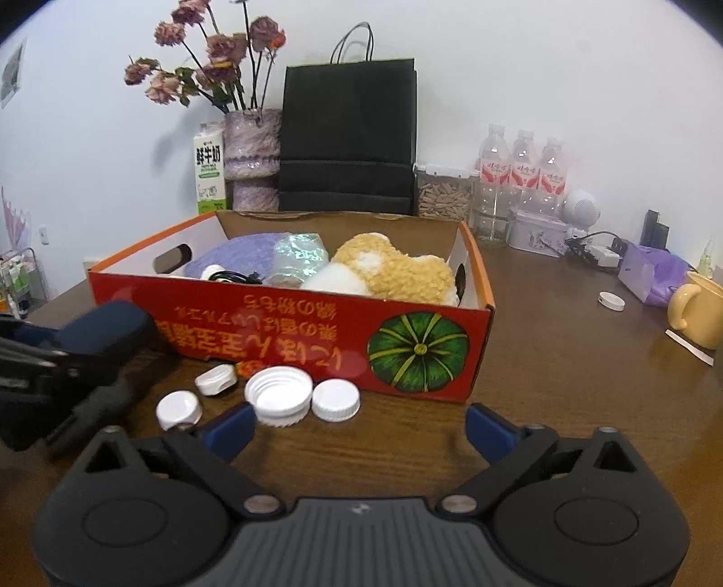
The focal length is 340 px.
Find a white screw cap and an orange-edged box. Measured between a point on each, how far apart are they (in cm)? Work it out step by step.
White screw cap: pixel (335, 400), depth ≈ 20.3 cm
Orange-edged box: pixel (405, 349), depth ≈ 19.9 cm
Offset in the image plane ≈ 5.3 cm
Depth offset = 20.3 - 19.9 = 0.4 cm
Total distance = √(offset in the image plane² + depth offset²) = √(5.3² + 0.4²) = 5.3 cm
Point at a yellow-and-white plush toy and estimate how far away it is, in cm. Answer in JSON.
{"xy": [365, 266], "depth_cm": 24.4}
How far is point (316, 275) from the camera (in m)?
0.251
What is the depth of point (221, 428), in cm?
10.2
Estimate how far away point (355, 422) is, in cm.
20.0
